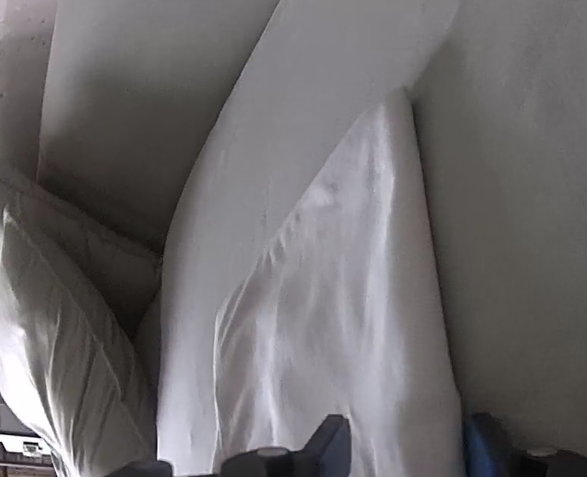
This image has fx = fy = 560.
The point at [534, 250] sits 14.3 centimetres from the camera.
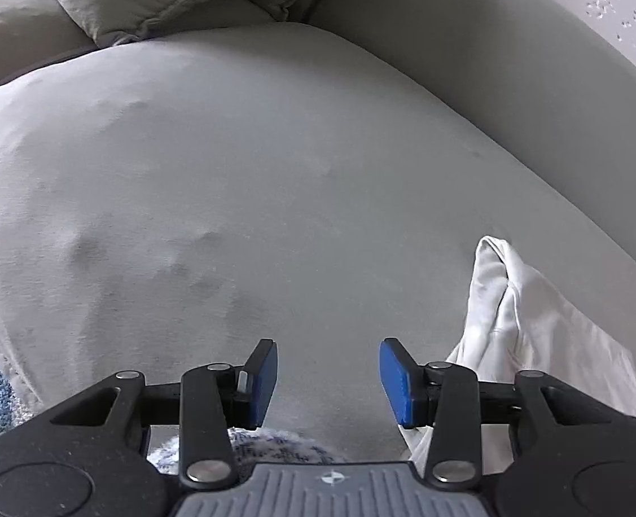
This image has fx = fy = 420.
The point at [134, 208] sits 21.8 centimetres from the camera.
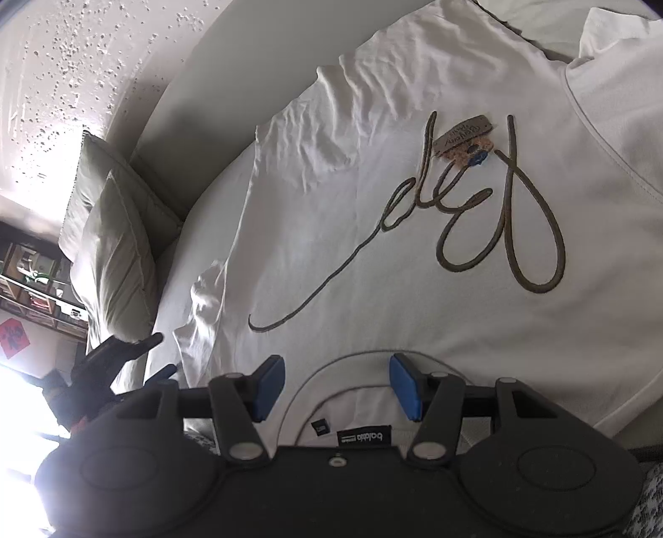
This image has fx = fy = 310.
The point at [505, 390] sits 7.6 centimetres from the camera.
